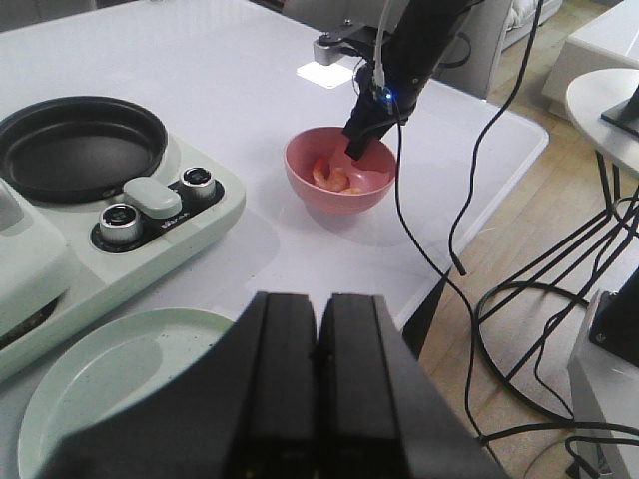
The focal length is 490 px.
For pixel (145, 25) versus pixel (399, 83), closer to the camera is pixel (399, 83).
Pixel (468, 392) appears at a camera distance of 1295 mm.
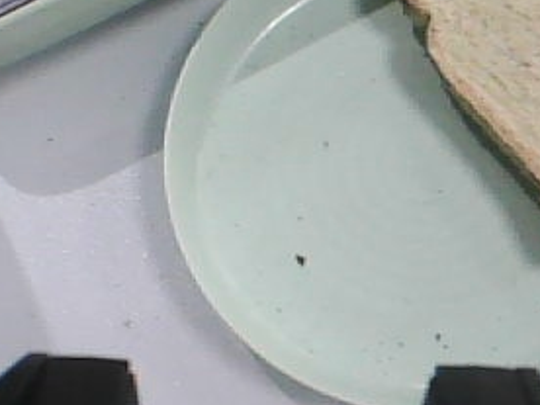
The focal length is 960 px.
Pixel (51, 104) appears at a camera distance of 368 mm.
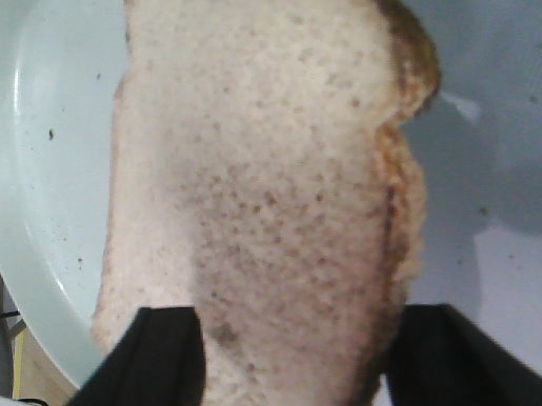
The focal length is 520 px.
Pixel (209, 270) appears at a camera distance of 132 mm.
